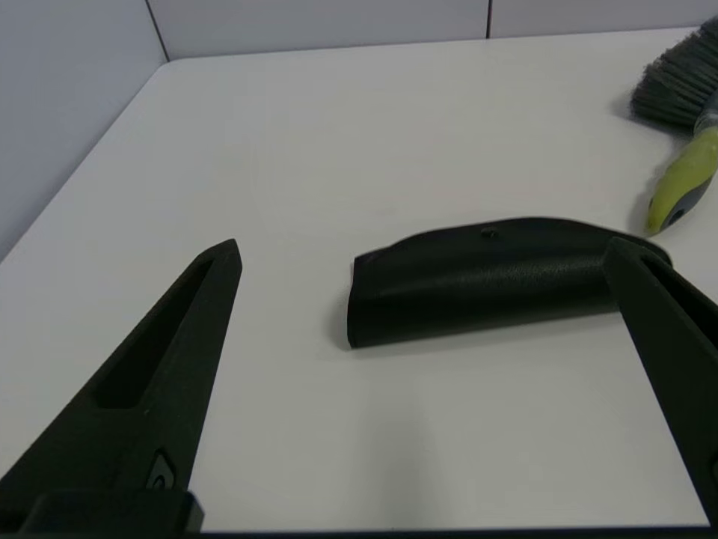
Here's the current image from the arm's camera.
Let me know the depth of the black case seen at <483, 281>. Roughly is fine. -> About 244 millimetres
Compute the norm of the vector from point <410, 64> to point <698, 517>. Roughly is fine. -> About 511 millimetres
